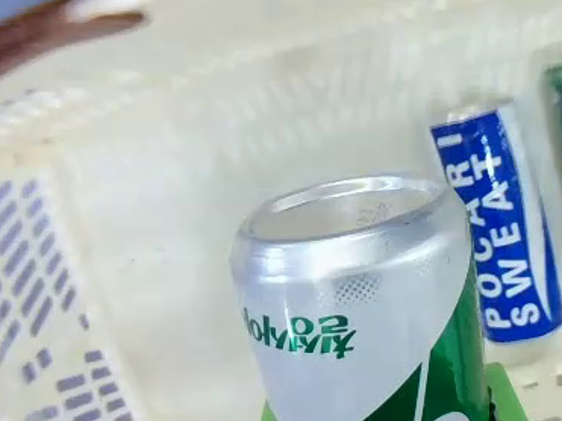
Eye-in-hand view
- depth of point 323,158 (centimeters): 31
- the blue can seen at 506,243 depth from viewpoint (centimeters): 28
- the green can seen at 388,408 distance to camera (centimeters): 10
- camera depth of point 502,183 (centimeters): 28
